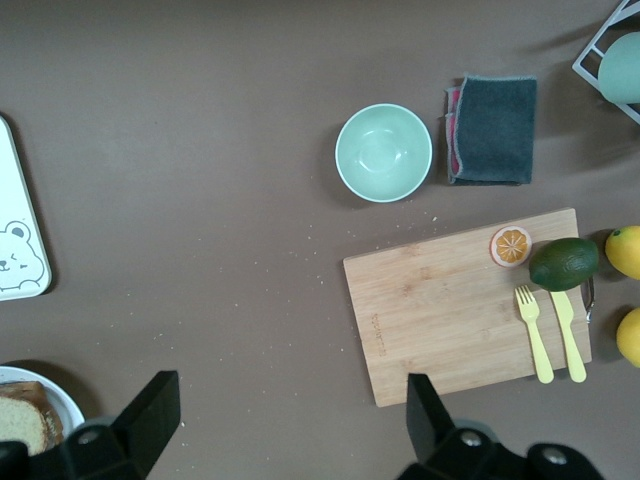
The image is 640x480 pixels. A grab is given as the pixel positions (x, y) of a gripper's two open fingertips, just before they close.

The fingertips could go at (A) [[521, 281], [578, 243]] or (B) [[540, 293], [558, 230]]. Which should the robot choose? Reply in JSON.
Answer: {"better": "B", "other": "finger_hits_object"}

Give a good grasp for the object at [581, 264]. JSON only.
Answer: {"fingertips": [[559, 230], [562, 294]]}

